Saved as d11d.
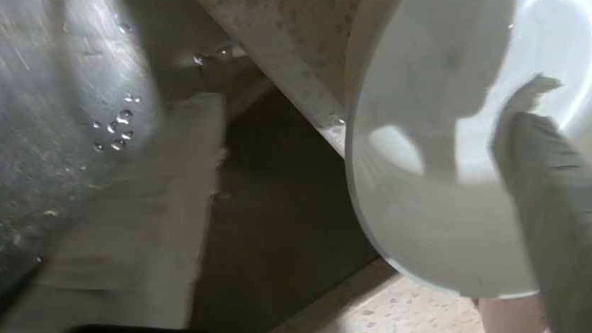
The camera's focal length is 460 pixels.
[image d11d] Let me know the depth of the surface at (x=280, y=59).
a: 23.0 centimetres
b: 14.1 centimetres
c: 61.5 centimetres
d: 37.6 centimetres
b
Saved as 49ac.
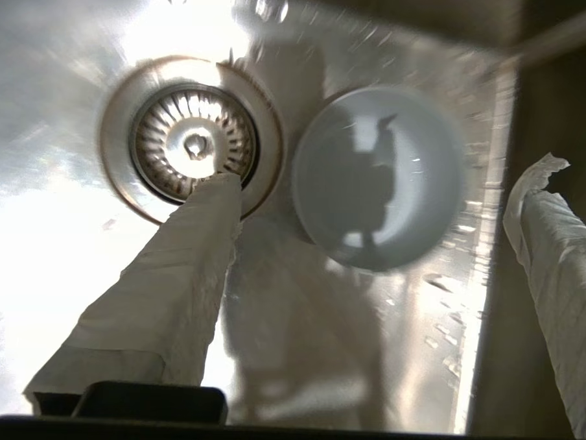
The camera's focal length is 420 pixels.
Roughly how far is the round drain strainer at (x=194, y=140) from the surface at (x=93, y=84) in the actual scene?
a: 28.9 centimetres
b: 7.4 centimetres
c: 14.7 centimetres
b
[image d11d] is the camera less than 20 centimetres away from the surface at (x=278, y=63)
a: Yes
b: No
a
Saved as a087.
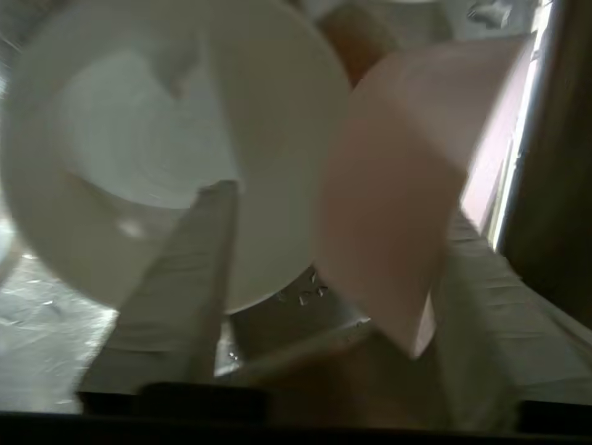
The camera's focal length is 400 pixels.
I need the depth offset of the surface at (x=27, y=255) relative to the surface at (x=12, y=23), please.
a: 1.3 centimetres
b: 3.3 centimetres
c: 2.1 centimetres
b
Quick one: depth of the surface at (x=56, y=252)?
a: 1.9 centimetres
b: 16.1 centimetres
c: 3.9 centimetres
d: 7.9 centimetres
b
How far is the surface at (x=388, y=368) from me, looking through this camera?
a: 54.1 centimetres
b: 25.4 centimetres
b
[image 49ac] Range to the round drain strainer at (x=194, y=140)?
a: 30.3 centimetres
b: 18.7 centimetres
a
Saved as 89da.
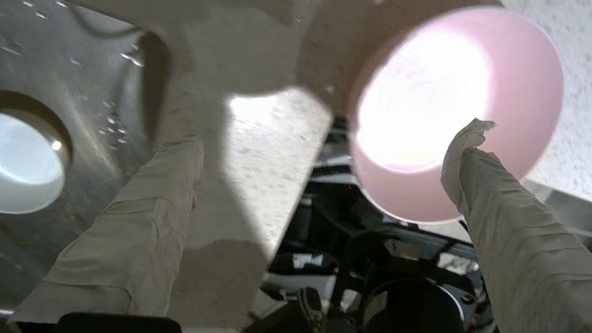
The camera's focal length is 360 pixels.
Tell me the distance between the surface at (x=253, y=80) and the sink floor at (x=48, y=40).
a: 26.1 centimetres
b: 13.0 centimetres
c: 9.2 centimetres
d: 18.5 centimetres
a
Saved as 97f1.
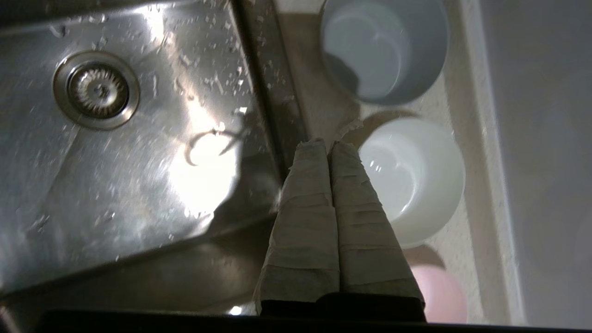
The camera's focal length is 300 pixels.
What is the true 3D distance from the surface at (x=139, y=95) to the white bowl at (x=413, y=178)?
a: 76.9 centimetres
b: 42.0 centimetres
b
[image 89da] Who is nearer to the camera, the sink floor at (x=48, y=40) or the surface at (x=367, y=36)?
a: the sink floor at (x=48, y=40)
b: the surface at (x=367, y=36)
b
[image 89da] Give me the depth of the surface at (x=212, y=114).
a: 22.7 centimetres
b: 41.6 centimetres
a
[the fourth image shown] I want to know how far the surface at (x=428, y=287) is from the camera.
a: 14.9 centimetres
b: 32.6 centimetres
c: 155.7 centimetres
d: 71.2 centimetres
b
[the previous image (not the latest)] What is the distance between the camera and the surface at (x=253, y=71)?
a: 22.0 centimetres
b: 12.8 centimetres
a
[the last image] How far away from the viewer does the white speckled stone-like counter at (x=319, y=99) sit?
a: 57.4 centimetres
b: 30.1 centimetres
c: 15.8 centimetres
b
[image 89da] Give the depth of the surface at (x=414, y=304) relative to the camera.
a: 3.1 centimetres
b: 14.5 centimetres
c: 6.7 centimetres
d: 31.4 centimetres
d
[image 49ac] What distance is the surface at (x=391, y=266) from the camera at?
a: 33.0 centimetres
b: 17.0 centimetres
a
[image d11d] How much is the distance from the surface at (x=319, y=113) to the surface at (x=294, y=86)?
1.2 centimetres
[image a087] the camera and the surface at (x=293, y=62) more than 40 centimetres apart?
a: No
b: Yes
a
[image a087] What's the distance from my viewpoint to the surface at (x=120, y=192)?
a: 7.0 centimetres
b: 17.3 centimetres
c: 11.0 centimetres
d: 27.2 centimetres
b
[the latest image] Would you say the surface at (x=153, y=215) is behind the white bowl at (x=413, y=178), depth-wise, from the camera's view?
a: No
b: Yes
b
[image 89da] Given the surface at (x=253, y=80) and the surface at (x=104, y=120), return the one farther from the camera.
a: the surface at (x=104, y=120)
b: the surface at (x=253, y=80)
a
